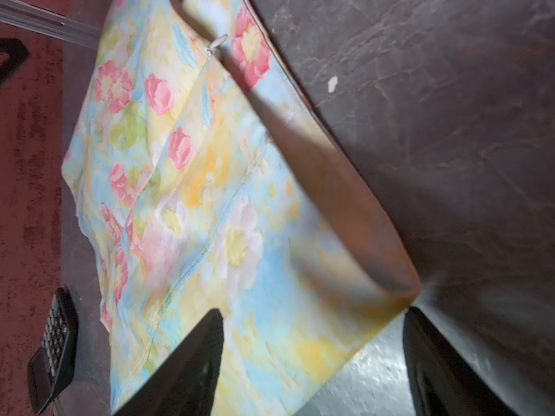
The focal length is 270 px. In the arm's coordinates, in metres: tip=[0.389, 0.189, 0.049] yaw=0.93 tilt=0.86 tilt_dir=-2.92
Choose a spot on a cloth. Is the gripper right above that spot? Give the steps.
Cloth: pixel (232, 216)
Spot straight below the gripper: (329, 315)
Gap right in the picture ~ -0.070 m
Gap up in the picture ~ 0.030 m
Picture right, in the arm's axes = (cos(yaw), sin(yaw)) = (cos(0.93), sin(0.93)) = (0.598, 0.802)
Picture up, in the arm's axes = (-sin(yaw), cos(yaw)) = (-0.802, 0.598)
Move = gap right * picture right + gap up * picture up = -0.070 * (0.598, 0.802) + 0.030 * (-0.802, 0.598) = (-0.066, -0.038) m
Goal = tip + move = (0.389, 0.189) + (-0.066, -0.038) = (0.323, 0.151) m
Length of the move = sqrt((-0.066)**2 + (-0.038)**2) = 0.076 m
Lined up (within 0.02 m)? 0.076 >= 0.02, so no
